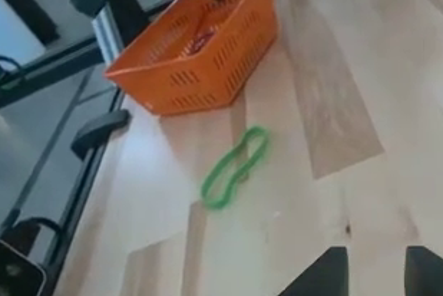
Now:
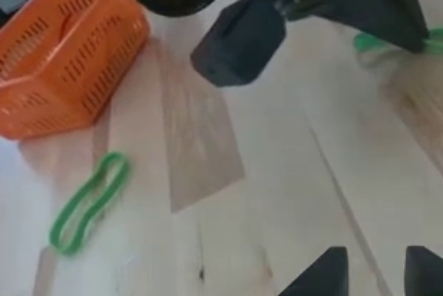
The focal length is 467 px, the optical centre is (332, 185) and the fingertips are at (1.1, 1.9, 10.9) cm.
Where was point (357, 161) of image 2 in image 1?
out of view
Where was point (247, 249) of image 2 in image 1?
[391, 211]
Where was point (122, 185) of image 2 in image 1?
[264, 154]
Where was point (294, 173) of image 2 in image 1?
[432, 151]
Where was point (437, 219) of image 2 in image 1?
out of view
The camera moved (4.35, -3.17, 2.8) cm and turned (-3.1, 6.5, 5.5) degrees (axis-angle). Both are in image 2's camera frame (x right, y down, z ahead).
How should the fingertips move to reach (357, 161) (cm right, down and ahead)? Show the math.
Same point in image 1: out of view, so can't triangulate
Depth: about 23.3 cm
Right of the camera = (x - centre x) * depth / focal length = (357 - 332) * 23.3 / 467 = 1.2 cm
Down from the camera = (y - centre y) * depth / focal length = (161 - 185) * 23.3 / 467 = -1.2 cm
Offset = (right, down, depth) - fingertips = (1.2, -1.2, 23.3) - (1.1, 1.9, 10.9) = (0.1, -3.1, 12.4) cm
Would closing now pinch that exact spot? no
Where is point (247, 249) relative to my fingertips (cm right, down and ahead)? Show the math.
Same point in image 1: (391, 211)
Lens distortion: small
Corrected for the turn = (391, 211) rotated by (3.1, -6.5, -5.5) degrees = (339, 182)
Parallax in x = 339 - 247 = 92 px
Pixels from centre = 339 - 332 = 7 px
Depth = (focal length * move right - pixels from centre * move ahead) / parallax = (467 * 4.35 - 7 * 2.8) / 92 = (2031.45 - 19.6) / 92 = 2011.85 / 92 = 21.9 cm
Right of the camera = (x - centre x) * depth / focal length = (247 - 332) * 21.9 / 467 = -4.0 cm
Down from the camera = (y - centre y) * depth / focal length = (249 - 185) * 21.9 / 467 = 3.0 cm
Offset = (right, down, depth) - fingertips = (-4.0, 3.0, 21.9) - (1.1, 1.9, 10.9) = (-5.1, 1.1, 11.0) cm
Would closing now pinch that exact spot? no
